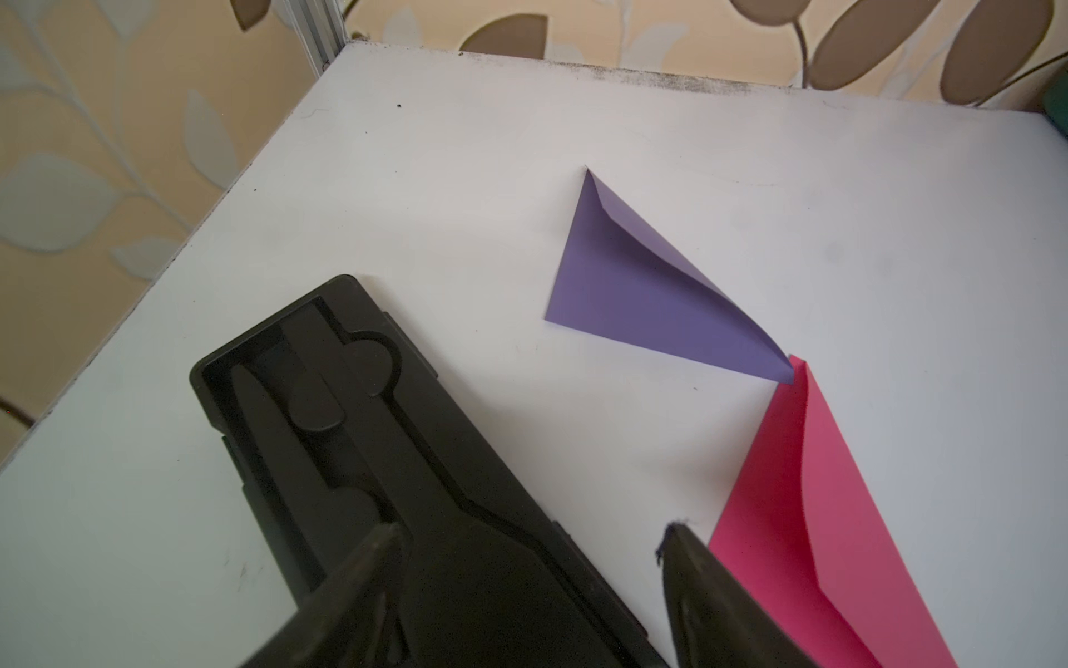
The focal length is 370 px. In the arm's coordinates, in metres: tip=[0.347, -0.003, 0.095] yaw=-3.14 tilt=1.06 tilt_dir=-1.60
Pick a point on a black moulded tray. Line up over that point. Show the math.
Black moulded tray: pixel (487, 564)
Going straight down, the gripper lands at: (525, 563)
Gap right in the image ≈ -0.015 m
Gap up in the image ≈ -0.001 m
Image right, in the arm's axes = (cos(yaw), sin(yaw)) = (cos(-3.14), sin(-3.14)) = (-1.000, -0.002)
Image up, in the arm's axes = (-sin(yaw), cos(yaw)) = (0.002, -1.000)
Move = gap right · image right + gap up · image up = -0.015 · (-1.000, -0.002) + (-0.001) · (0.002, -1.000) = (0.015, 0.001) m
Goal = tip + move = (0.347, -0.003) + (0.015, 0.001) = (0.362, -0.002) m
Distance to move = √(0.015² + 0.001²) = 0.015 m
Lined up to begin with (within 0.02 m)? 0.015 < 0.02, so yes
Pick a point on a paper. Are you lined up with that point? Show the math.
Paper: pixel (773, 546)
Going straight down, the gripper lands at: (525, 563)
Gap right in the image ≈ 0.113 m
Gap up in the image ≈ 0.007 m
Image right, in the arm's axes = (cos(yaw), sin(yaw)) = (cos(-3.14), sin(-3.14)) = (-1.000, -0.002)
Image up, in the arm's axes = (-sin(yaw), cos(yaw)) = (0.002, -1.000)
Move = gap right · image right + gap up · image up = 0.113 · (-1.000, -0.002) + 0.007 · (0.002, -1.000) = (-0.113, -0.007) m
Goal = tip + move = (0.347, -0.003) + (-0.113, -0.007) = (0.234, -0.010) m
Distance to move = √((-0.113)² + (-0.007)²) = 0.113 m
Lined up (within 0.02 m)? 0.113 ≥ 0.02, so no
